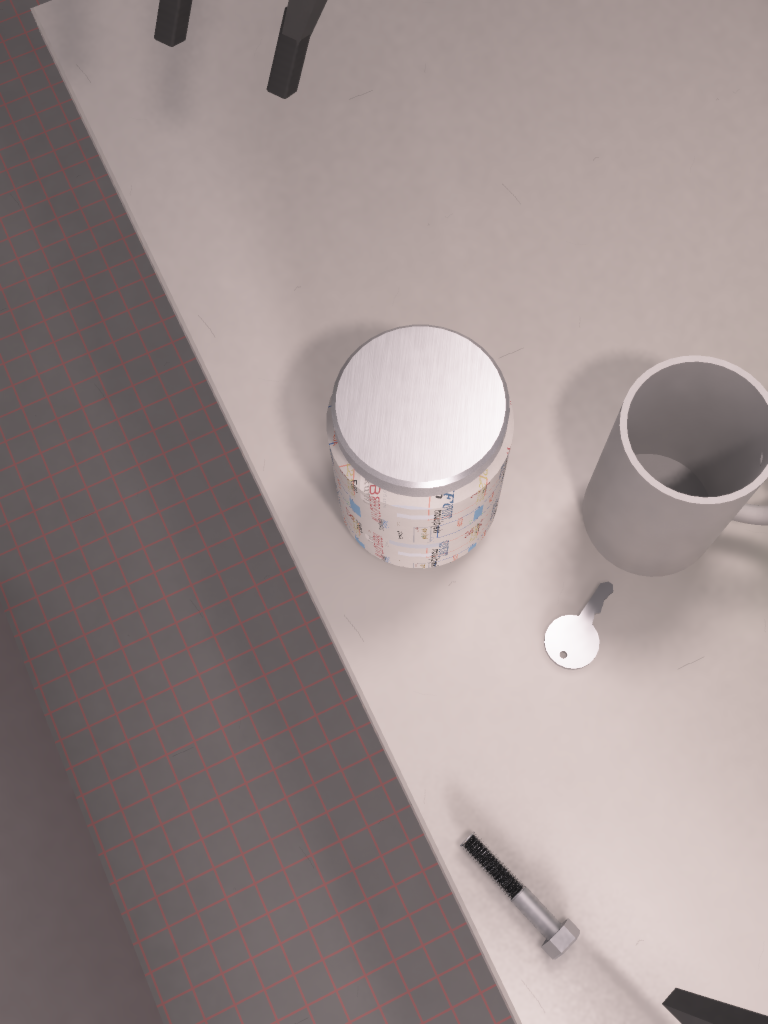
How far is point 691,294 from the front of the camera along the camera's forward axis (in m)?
0.634

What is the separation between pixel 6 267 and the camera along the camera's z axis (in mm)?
1593

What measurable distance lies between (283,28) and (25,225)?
4.368ft

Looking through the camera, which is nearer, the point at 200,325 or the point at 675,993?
the point at 675,993

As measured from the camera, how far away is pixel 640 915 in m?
0.531

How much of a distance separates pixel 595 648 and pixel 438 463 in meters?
0.149

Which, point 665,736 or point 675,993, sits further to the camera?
point 665,736

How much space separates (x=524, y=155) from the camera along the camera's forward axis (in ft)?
2.184

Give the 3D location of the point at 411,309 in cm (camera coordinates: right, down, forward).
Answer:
(1.5, -11.2, 63.5)

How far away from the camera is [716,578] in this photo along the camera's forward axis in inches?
22.91

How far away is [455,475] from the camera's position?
47.8 centimetres

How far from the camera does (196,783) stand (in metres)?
1.361

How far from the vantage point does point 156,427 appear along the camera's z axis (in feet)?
4.954

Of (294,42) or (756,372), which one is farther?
(756,372)

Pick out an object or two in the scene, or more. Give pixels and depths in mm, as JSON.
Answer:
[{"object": "bolt", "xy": [525, 901], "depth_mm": 522}, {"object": "jar", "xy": [419, 444], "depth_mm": 483}]

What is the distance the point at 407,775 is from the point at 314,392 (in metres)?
0.208

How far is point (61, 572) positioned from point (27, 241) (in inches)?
19.23

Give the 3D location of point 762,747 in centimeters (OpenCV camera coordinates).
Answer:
(18.2, 11.3, 55.4)
